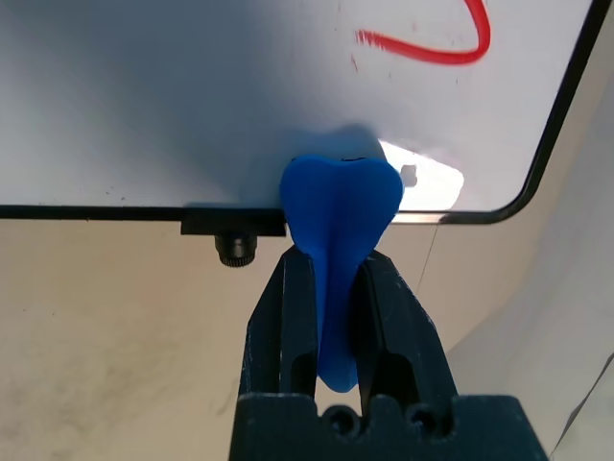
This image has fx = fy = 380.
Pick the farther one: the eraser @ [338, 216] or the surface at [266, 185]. The surface at [266, 185]
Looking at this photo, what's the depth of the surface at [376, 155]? Approximately 12.3 cm
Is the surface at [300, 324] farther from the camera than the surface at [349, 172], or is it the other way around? The surface at [349, 172]
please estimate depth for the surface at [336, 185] Approximately 10.6 cm
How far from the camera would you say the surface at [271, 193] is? Approximately 13.0 cm
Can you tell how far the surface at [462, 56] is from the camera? Approximately 10.9 cm
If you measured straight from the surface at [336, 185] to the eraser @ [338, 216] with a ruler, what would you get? Approximately 0.9 cm
